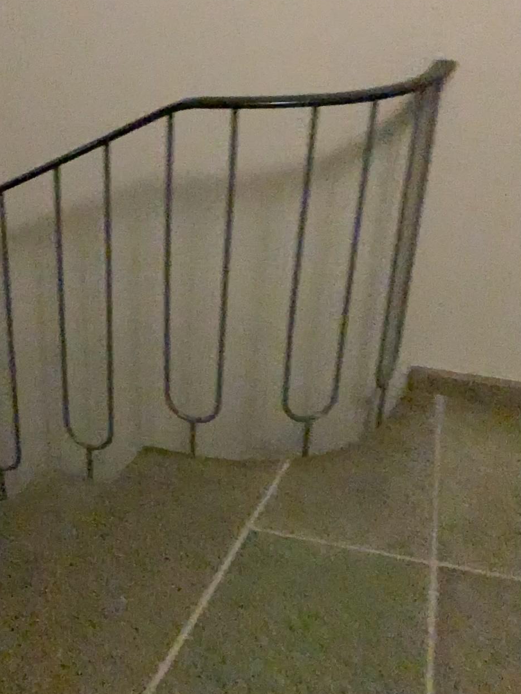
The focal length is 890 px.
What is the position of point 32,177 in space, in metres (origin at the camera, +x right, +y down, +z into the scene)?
(-0.61, -0.45, 2.32)

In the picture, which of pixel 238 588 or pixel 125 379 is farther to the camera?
pixel 125 379

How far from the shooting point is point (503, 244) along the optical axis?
232 centimetres

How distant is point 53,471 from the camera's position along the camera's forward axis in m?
2.67

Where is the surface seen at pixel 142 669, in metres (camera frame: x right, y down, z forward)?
(-0.22, 0.60, 1.68)

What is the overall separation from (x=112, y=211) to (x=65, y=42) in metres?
0.46

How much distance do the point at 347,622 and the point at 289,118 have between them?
1243mm

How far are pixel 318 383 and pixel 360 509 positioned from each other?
451 millimetres

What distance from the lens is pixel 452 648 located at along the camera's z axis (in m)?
1.78

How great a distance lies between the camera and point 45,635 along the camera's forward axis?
174cm

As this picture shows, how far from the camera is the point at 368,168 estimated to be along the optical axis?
2.30m

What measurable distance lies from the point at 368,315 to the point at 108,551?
95cm

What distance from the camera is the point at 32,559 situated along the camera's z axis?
2.02 m

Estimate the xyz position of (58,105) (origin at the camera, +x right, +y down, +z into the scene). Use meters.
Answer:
(-0.56, -0.66, 2.39)

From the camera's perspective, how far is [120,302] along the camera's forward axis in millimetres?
2510

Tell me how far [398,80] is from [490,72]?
21 centimetres

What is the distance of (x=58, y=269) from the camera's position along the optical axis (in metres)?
2.35

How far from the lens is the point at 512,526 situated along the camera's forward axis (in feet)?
6.89

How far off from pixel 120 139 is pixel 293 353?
0.73 metres
